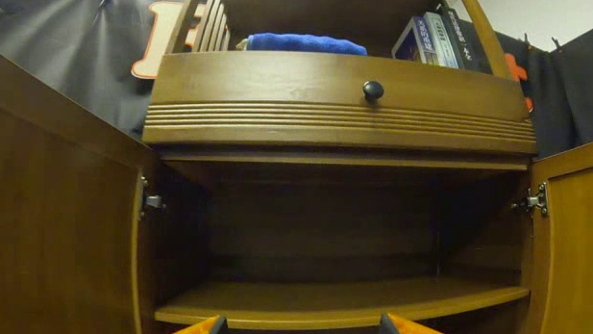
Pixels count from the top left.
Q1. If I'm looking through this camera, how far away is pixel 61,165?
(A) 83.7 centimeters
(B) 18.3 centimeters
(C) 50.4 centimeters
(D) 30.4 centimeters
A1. (B) 18.3 centimeters

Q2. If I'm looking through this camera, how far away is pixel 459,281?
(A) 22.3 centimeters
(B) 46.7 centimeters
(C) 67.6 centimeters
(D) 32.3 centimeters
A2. (B) 46.7 centimeters

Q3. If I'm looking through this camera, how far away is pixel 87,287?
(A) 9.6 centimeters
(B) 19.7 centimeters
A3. (B) 19.7 centimeters

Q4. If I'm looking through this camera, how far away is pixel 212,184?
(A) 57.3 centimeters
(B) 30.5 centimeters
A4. (A) 57.3 centimeters

